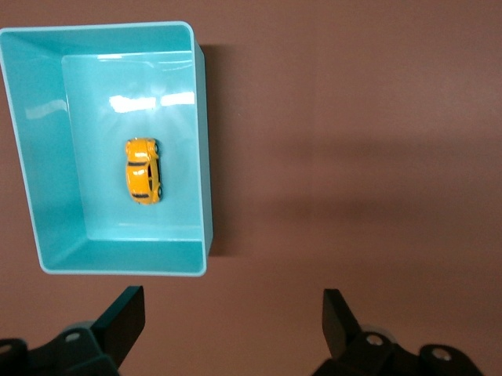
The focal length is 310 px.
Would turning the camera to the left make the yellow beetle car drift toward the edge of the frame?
No.
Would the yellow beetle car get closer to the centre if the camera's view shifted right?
No.
